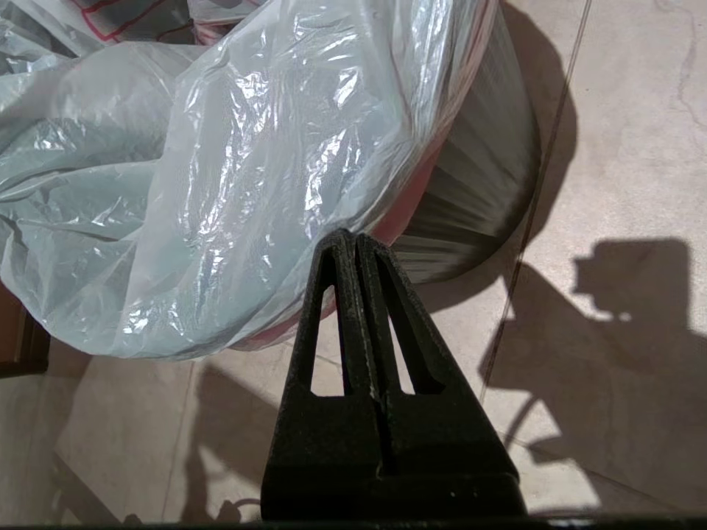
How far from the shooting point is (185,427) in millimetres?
523

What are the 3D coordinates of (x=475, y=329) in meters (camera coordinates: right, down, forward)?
(0.092, 0.050, 0.373)

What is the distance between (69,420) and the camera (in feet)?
2.088

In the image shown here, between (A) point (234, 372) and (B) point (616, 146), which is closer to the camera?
(B) point (616, 146)

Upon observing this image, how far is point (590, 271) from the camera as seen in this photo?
337 millimetres

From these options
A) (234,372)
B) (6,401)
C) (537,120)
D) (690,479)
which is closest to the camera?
(690,479)

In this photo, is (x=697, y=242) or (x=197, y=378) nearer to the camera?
(x=697, y=242)

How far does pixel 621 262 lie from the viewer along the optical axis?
0.328 meters

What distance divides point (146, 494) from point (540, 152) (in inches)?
22.00

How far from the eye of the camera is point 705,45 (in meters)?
0.311

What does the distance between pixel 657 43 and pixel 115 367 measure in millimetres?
636

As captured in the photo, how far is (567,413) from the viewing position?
1.112 feet

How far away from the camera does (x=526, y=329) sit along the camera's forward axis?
1.163 feet

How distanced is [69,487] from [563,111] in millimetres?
742

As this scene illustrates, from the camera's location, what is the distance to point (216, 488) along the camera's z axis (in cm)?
49.6

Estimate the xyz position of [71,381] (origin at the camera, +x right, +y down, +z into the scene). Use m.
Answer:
(-0.398, 0.165, 0.639)

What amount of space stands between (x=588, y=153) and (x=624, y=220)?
5.2 cm
